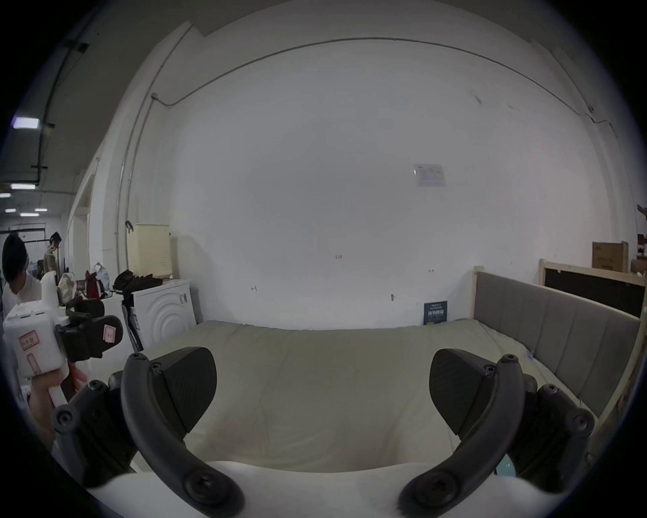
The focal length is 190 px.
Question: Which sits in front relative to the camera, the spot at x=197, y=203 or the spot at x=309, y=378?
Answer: the spot at x=309, y=378

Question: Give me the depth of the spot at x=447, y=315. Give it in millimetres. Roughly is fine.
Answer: 1116 mm

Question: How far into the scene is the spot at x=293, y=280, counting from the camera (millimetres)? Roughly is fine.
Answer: 1300 mm

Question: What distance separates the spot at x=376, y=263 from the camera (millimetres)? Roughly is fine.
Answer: 1193 mm

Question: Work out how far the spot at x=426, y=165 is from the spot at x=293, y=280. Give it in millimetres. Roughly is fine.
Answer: 1217 mm

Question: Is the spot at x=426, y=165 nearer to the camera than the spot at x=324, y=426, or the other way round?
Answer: the spot at x=324, y=426

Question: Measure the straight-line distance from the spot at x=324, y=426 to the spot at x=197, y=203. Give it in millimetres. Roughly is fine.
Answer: 1819 mm

